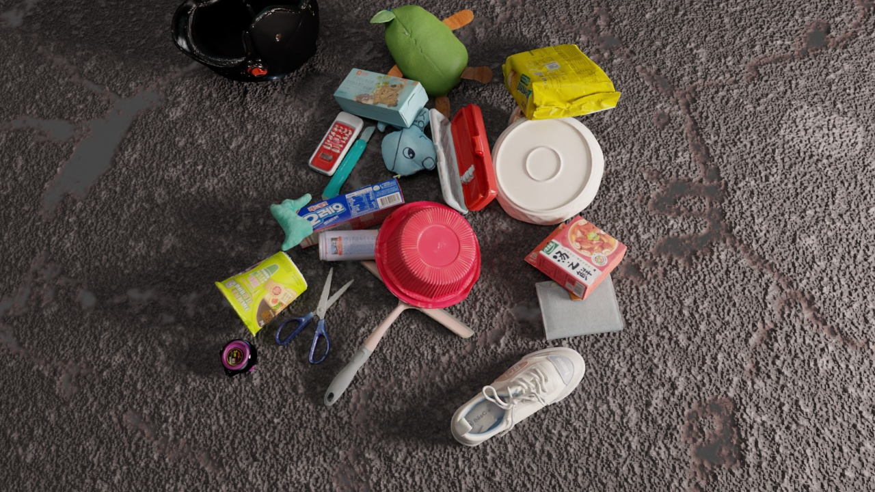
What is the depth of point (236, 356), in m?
1.03
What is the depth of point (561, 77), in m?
1.11
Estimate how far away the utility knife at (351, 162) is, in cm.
119.4
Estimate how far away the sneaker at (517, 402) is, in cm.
98.1
